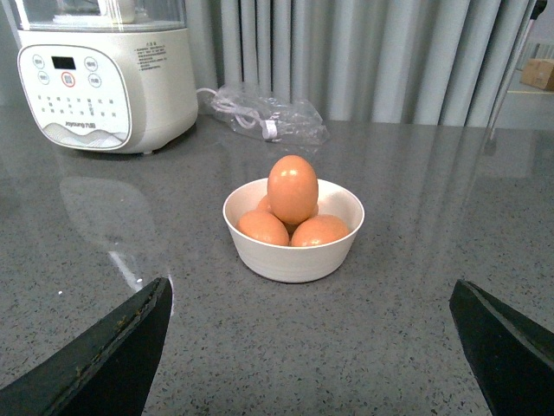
* **the smooth orange-brown egg at pixel (324, 229) depth:** 10.6 inches
* **gripper lateral delta to the smooth orange-brown egg at pixel (324, 229):** 1.1 inches right
